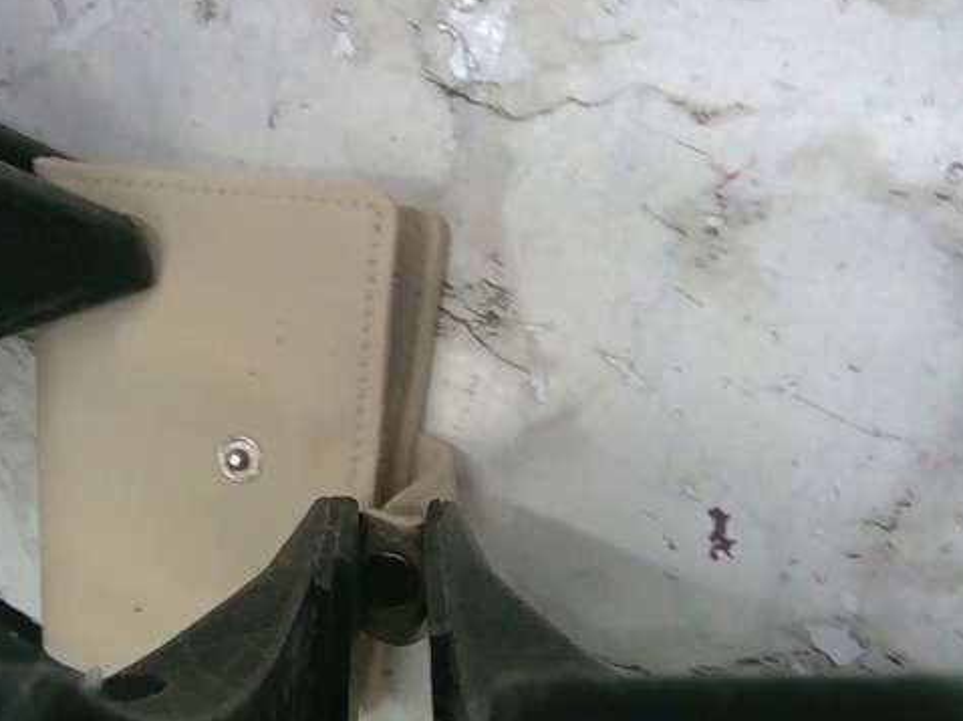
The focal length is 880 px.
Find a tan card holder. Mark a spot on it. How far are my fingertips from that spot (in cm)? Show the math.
Where the fingertips would meet: pixel (396, 521), depth ≈ 14.9 cm
Tan card holder: pixel (234, 385), depth ≈ 16.3 cm
Ahead = object depth - fingertip depth = 16.3 - 14.9 = 1.4 cm
Right of the fingertips ≈ -3.1 cm
Down from the fingertips ≈ -2.3 cm
Straight-line distance = √(ahead² + right² + down²) = √(1.4² + (-3.1)² + (-2.3)²) = 4.1 cm
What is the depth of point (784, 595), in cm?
15.0
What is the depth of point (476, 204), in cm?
15.8
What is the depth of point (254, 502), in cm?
16.6
